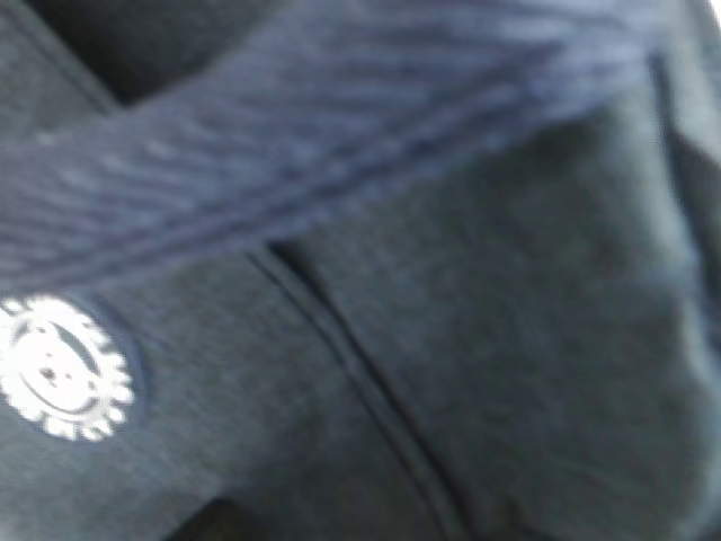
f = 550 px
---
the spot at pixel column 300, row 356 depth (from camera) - 13.9 cm.
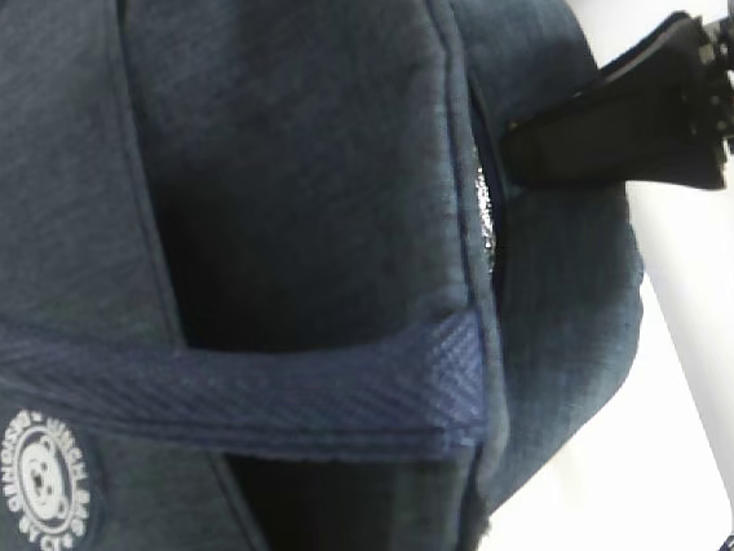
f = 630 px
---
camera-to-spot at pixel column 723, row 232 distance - 61.3 cm.
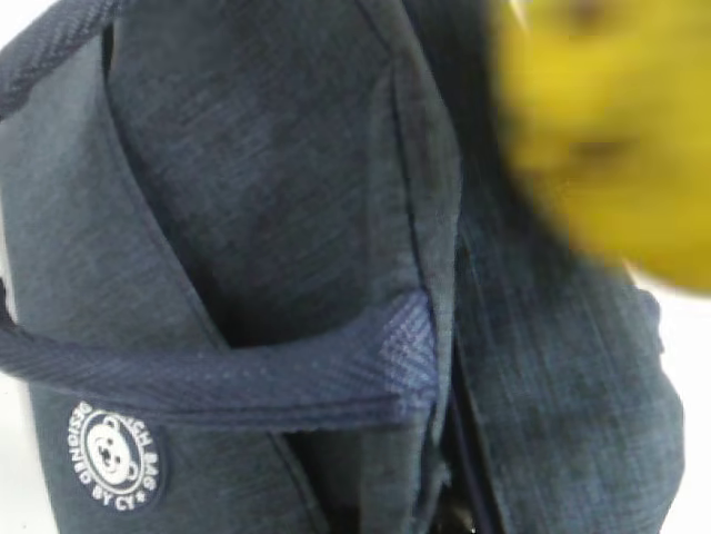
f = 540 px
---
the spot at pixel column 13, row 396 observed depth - 22.4 cm.
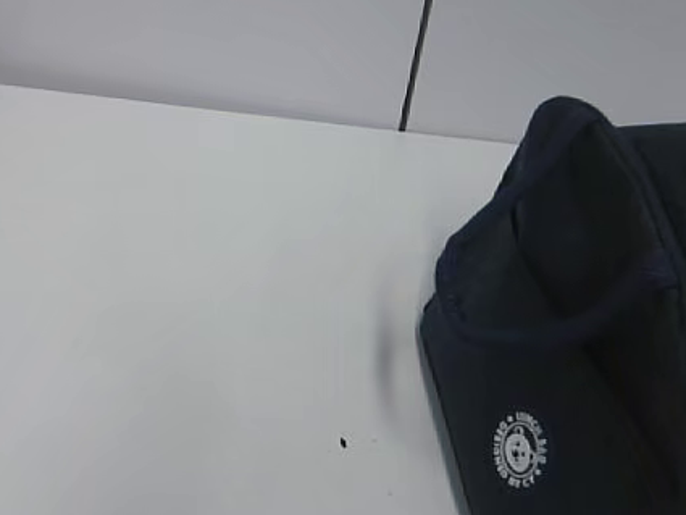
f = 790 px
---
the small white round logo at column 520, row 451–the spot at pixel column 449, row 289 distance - 12.1 cm.
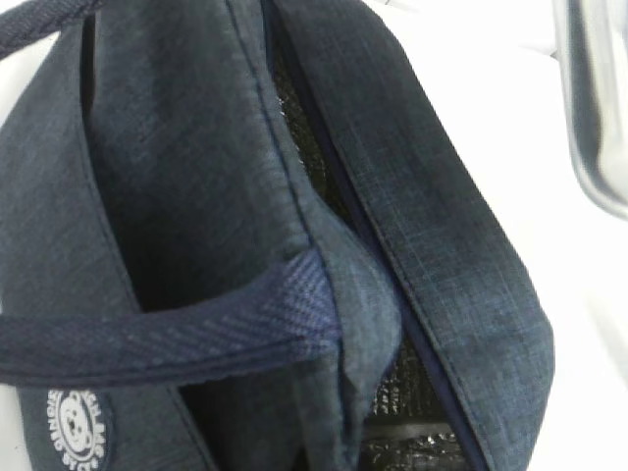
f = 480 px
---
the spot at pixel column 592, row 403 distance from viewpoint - 46.3 cm.
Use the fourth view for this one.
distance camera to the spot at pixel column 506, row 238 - 44.9 cm.
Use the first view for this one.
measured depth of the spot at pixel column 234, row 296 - 14.1 cm.
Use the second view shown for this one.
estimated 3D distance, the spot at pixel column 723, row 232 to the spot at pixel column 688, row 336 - 11.2 cm.
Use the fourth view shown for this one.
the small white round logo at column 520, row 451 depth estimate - 37.8 cm.
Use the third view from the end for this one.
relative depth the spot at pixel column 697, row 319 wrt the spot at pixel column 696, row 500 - 8.8 cm.
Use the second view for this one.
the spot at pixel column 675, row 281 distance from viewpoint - 64.7 cm.
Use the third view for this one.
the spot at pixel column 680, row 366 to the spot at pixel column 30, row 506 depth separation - 25.0 cm.
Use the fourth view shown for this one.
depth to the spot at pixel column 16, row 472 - 39.2 cm.
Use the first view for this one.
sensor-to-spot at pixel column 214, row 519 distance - 12.4 cm.
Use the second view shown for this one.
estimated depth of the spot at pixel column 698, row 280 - 63.4 cm.
